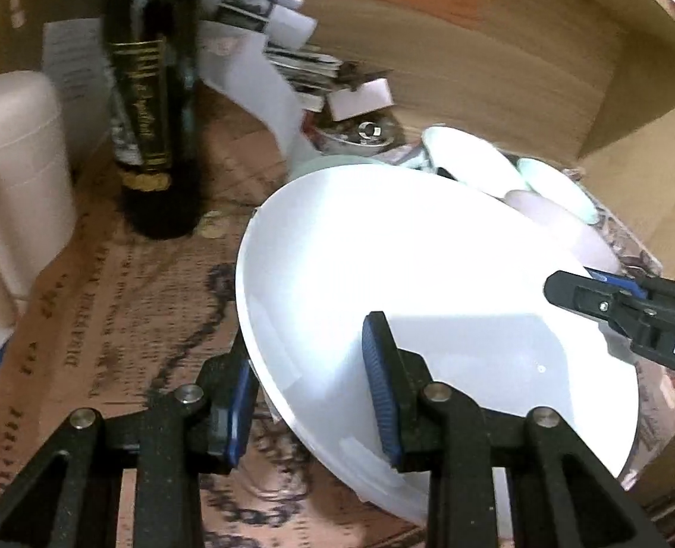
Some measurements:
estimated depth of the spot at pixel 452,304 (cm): 16.2
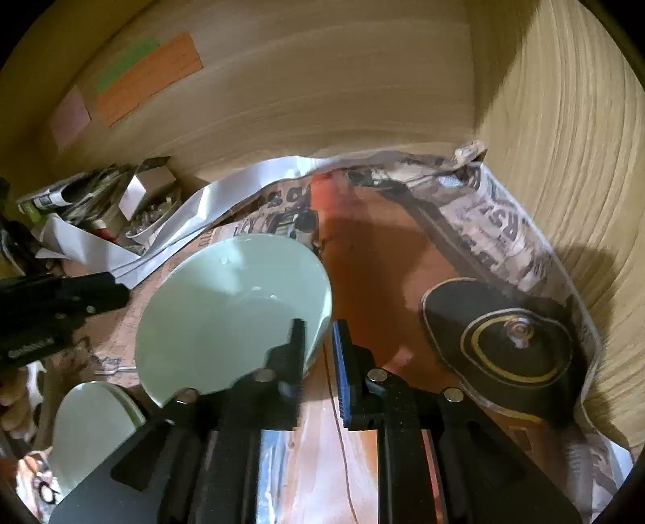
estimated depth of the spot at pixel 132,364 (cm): 18.2
